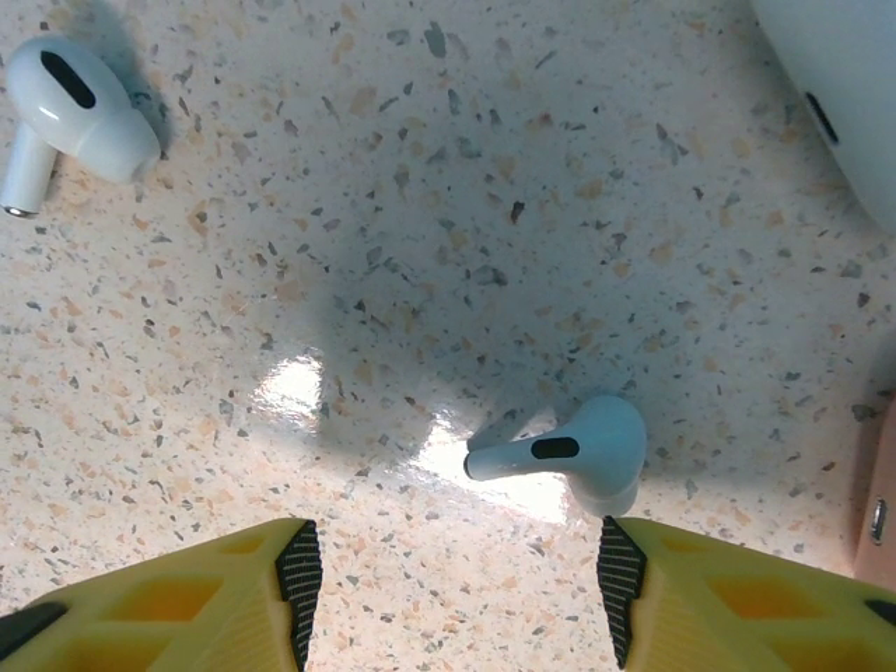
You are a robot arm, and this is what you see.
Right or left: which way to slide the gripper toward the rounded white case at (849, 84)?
Right.
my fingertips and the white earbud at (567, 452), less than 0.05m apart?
Yes.
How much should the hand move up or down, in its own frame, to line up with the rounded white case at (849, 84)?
7.1cm up.
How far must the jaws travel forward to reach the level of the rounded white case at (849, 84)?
About 0.8cm.
